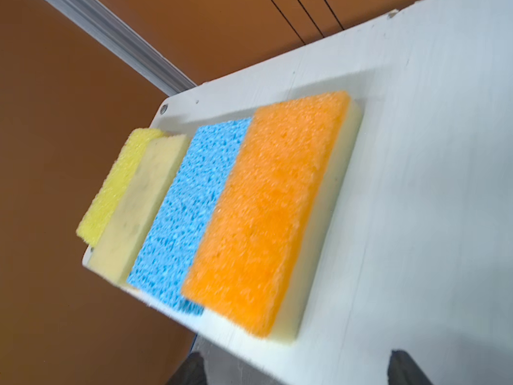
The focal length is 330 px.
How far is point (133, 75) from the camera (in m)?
0.66
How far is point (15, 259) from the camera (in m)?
0.53
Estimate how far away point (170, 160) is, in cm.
26.1
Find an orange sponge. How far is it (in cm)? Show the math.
Pixel: (250, 273)
Opposite edges: (235, 323), (303, 98)
Span in the image = √((303 − 235)² + (323 − 98)²) = 235 px
Actual span ≈ 11.4 cm
Distance = focal length × actual span / span in the image = 330 × 11.4 / 235 = 16.0 cm
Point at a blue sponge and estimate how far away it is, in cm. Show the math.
Pixel: (173, 240)
Opposite edges: (163, 302), (207, 125)
Span in the image = √((207 − 163)² + (302 − 125)²) = 182 px
Actual span ≈ 12.5 cm
Distance = focal length × actual span / span in the image = 330 × 12.5 / 182 = 22.7 cm
